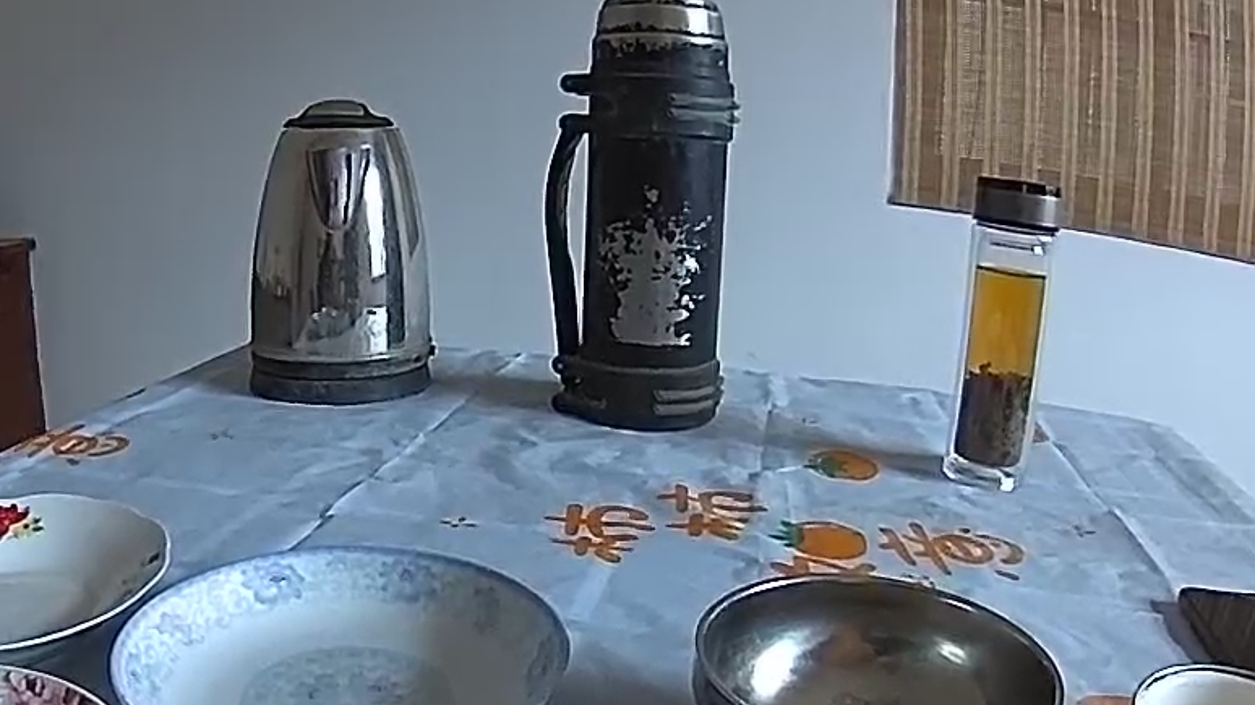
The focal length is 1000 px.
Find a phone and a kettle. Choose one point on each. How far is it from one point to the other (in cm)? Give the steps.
Phone: at (1250, 631), depth: about 42.9 cm
Kettle: at (341, 242), depth: about 79.6 cm
Difference across the image: about 61.1 cm
Depth difference = 79.6 - 42.9 = 36.7 cm
Straight-line distance = sqrt(difference across the image^2 + depth difference^2) = sqrt(61.1^2 + 36.7^2) = 71.3 cm
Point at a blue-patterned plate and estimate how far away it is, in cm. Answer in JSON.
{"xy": [313, 675], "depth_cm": 40.6}
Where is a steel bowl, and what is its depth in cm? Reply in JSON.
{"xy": [845, 696], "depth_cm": 34.8}
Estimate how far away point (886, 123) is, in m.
1.793
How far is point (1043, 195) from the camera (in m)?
0.590
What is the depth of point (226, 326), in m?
2.391
